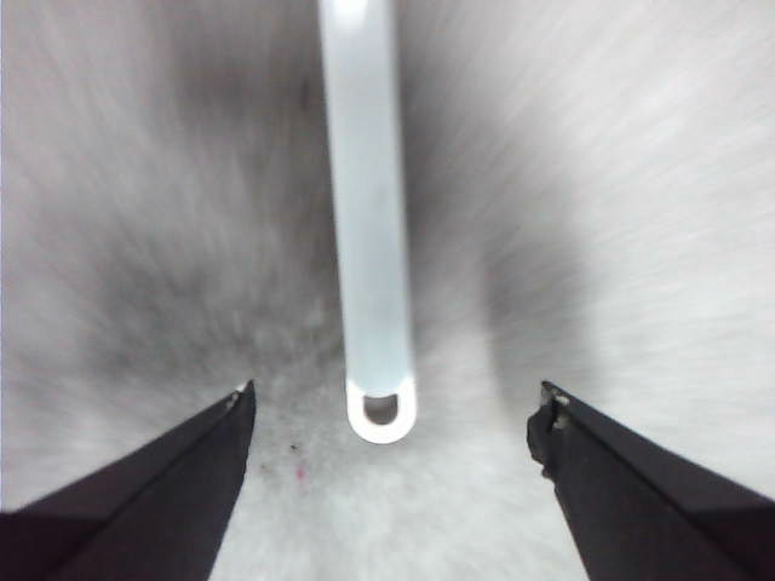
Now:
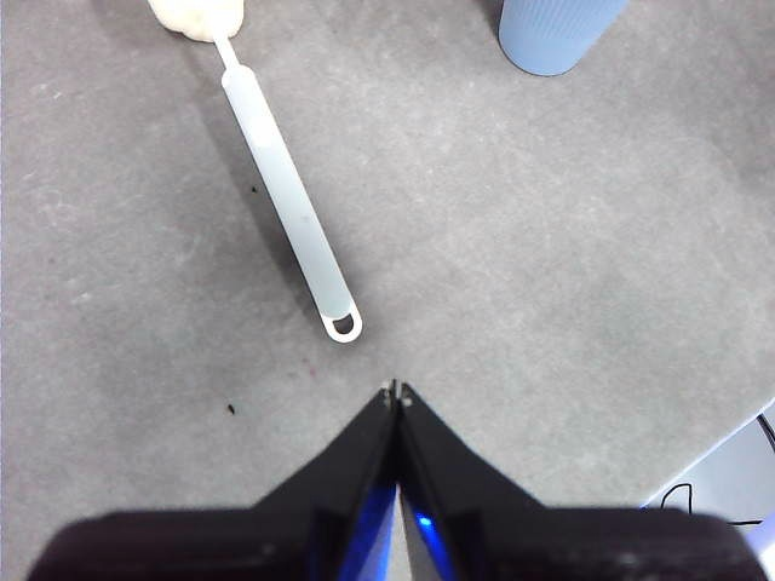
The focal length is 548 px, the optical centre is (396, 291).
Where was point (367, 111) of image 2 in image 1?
[545, 26]
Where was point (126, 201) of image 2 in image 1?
[70, 54]
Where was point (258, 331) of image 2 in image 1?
[231, 370]
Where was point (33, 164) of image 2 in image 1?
out of view
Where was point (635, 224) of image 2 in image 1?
out of view
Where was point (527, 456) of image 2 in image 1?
out of view
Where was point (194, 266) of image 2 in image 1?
[154, 217]
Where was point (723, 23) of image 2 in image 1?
out of view
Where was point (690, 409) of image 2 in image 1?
out of view
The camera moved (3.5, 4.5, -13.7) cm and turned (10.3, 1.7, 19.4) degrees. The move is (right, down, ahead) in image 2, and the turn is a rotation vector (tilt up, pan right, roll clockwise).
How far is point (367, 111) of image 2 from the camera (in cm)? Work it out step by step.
Same point in image 1: (545, 26)
Lens distortion: small
With the camera's turn undone = (545, 26) rotated by (-10.3, -1.7, -19.4) degrees = (445, 110)
Parallax in x = 445 - 367 = 78 px
Pixels from centre = 445 - 396 = 49 px
Depth = (focal length * move right - pixels from centre * move ahead) / parallax = (548 * 3.5 - 49 * (-13.7)) / 78 = (1918 - (-671.3)) / 78 = 2589.3 / 78 = 33.2 cm
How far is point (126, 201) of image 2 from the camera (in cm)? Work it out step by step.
Same point in image 1: (70, 54)
Lens distortion: small
With the camera's turn undone = (70, 54) rotated by (-10.3, -1.7, -19.4) degrees = (19, 277)
Parallax in x = 19 - 126 = -107 px
Pixels from centre = 19 - 396 = -377 px
Depth = (focal length * move right - pixels from centre * move ahead) / parallax = (548 * 3.5 - (-377) * (-13.7)) / (-107) = (1918 - 5164.9) / (-107) = -3246.9 / (-107) = 30.3 cm
